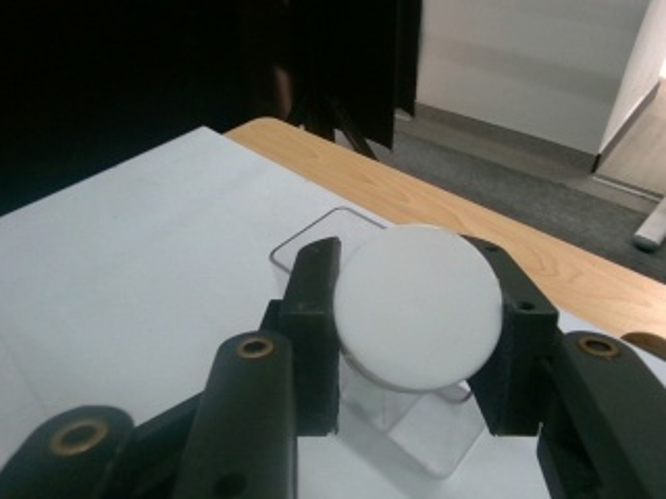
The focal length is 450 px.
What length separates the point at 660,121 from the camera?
1750mm

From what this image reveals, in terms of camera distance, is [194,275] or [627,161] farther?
[627,161]

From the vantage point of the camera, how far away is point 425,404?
0.23 m

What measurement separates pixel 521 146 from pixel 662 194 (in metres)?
0.49

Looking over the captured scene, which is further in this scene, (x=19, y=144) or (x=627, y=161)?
(x=627, y=161)

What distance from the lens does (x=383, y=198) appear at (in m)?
0.49

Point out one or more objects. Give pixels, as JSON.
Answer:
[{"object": "container", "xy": [306, 238]}]

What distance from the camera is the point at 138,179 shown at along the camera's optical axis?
51.3 cm

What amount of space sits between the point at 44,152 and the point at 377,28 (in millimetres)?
897

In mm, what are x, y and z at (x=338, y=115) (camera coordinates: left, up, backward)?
(-19, 447, -1507)

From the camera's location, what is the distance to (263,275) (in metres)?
0.39

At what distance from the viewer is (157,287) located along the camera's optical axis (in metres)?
0.39

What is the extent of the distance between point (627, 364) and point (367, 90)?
4.734ft

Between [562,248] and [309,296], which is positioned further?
[562,248]

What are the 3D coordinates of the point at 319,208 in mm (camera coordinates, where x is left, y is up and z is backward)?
(13, 40, -447)

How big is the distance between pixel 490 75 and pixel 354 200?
1375 millimetres

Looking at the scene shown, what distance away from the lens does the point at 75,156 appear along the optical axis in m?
1.05

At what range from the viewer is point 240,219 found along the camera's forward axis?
1.463ft
